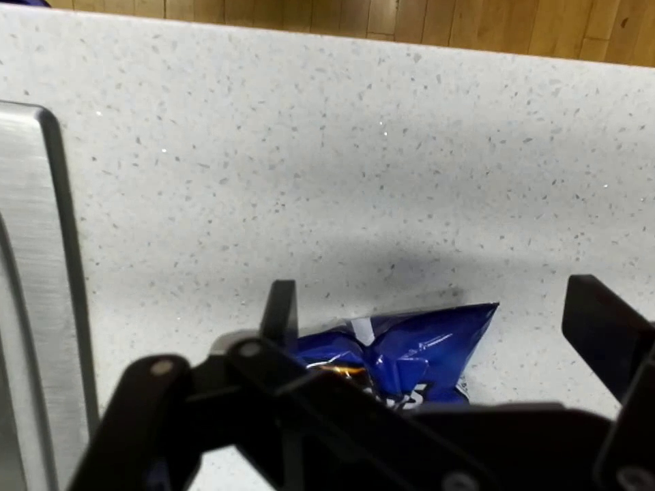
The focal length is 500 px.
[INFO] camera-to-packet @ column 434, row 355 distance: 25 centimeters
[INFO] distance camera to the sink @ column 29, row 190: 24 centimeters
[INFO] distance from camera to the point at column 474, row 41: 106 centimeters
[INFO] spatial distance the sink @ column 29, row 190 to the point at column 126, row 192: 4 centimeters
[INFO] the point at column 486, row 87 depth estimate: 24 centimeters
